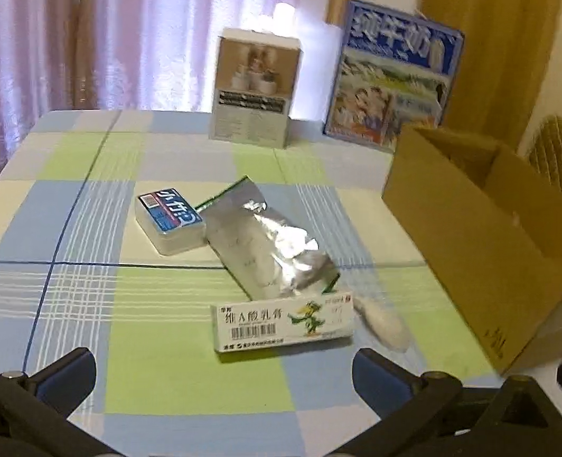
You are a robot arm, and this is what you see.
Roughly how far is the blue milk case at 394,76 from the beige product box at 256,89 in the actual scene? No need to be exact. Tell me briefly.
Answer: Approximately 27 centimeters.
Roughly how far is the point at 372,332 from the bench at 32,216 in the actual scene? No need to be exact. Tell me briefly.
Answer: Approximately 41 centimeters.
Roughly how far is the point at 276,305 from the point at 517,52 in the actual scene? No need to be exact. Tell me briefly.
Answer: Approximately 101 centimeters.
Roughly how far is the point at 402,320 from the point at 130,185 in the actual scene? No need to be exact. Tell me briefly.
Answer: Approximately 38 centimeters.
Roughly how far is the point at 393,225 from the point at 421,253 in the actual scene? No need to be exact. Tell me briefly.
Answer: Approximately 6 centimeters.
